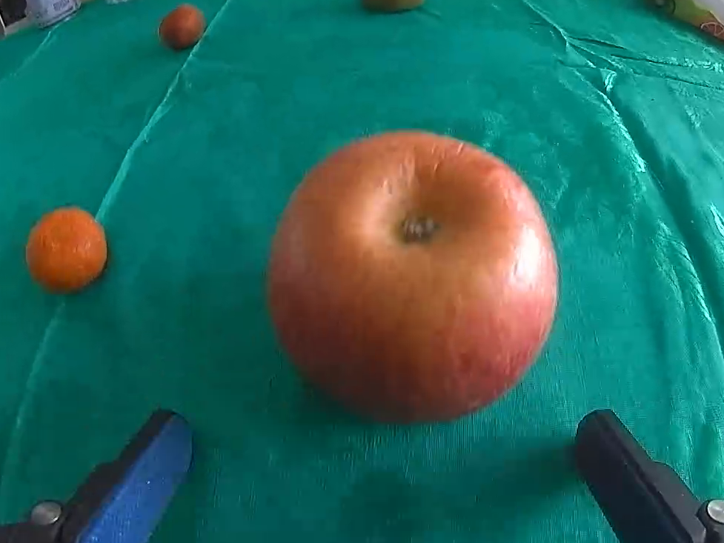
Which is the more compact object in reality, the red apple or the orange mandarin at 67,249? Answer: orange mandarin
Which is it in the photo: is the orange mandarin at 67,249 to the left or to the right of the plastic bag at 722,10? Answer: left
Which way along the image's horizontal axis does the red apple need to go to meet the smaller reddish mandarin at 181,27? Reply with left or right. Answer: left
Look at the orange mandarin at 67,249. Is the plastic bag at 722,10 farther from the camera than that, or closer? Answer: farther
